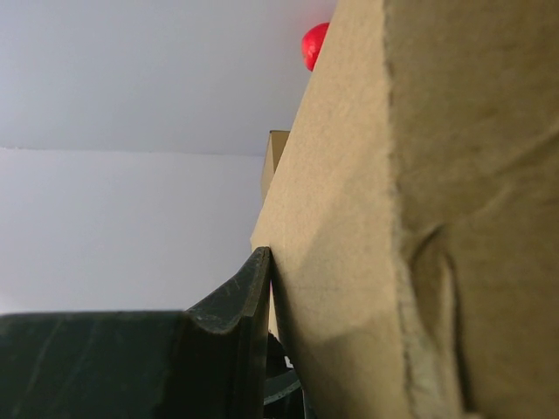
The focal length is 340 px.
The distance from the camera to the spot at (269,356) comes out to 30.2 cm.
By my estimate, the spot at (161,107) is 72.2 cm from the camera.
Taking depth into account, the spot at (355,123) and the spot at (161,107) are 74.2 cm apart.
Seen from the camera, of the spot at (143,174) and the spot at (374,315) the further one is the spot at (143,174).
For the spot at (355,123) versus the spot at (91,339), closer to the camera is the spot at (91,339).
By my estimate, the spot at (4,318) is 3.3 cm from the camera.
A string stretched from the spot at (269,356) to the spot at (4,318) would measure 29.2 cm.
